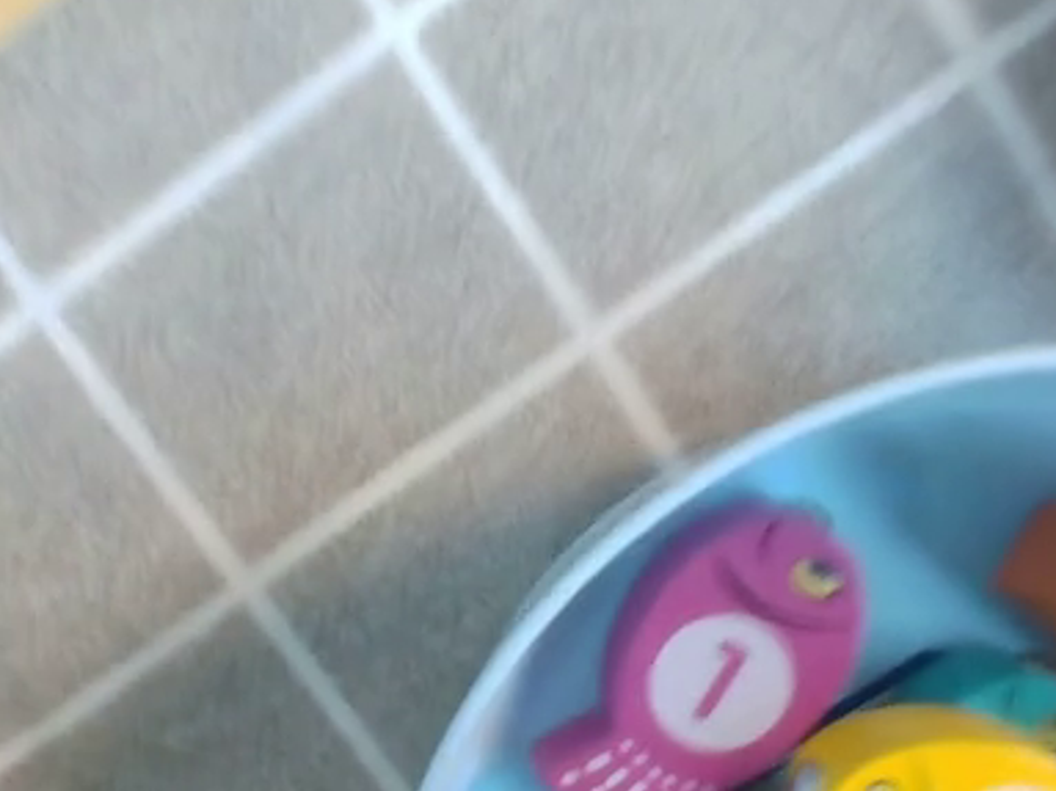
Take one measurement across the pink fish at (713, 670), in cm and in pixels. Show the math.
True size ≈ 2.3 cm
Endpoints: (621, 613), (808, 730)
Size in the image = √((808 − 621)² + (730 − 613)²) = 221 px
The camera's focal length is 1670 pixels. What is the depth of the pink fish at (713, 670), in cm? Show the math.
Distance = focal length × true size ÷ size in the image = 1670 × 2.3 ÷ 221 = 17.4 cm
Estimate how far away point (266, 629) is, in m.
0.195
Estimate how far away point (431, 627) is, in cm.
19.5
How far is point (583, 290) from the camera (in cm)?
18.5
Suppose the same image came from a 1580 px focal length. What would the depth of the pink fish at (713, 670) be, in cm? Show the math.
Distance = focal length × true size ÷ size in the image = 1580 × 2.3 ÷ 221 = 16.4 cm
